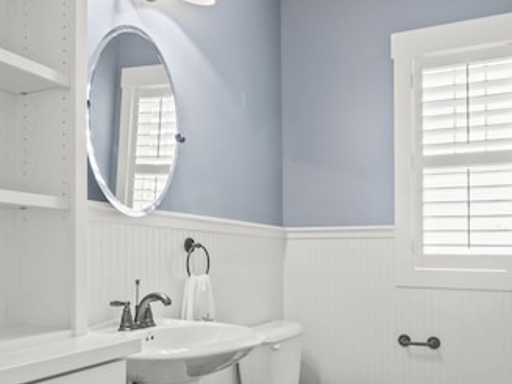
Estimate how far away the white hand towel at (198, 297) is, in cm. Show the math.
Edges: (198, 274), (198, 320)
Real size ~ 19.7 cm
Size in the image = 320 - 274 = 46 px
Focal length ~ 460 px
Distance from the camera = focal length * real size / size in the image = 460 * 19.7 / 46 = 197.0 cm
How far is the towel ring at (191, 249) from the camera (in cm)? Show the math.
Edges: (187, 237), (191, 274)
Real size ~ 16.2 cm
Size in the image = sqrt((191 - 187)**2 + (274 - 237)**2) = 37 px
Distance from the camera = focal length * real size / size in the image = 460 * 16.2 / 37 = 201.4 cm
